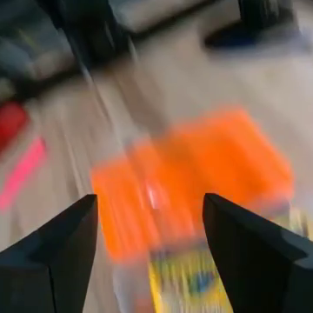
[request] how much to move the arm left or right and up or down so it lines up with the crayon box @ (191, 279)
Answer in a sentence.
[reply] Shift it 5.6 cm to the right and 16.6 cm down.
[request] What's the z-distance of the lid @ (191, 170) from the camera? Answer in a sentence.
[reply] It's roughly 37.0 cm from the lens.
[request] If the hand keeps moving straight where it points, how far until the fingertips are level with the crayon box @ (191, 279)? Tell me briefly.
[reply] 13.2 cm from the fingertips.
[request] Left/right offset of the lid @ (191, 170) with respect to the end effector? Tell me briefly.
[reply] Roughly 7.3 cm to the right for the lid @ (191, 170).
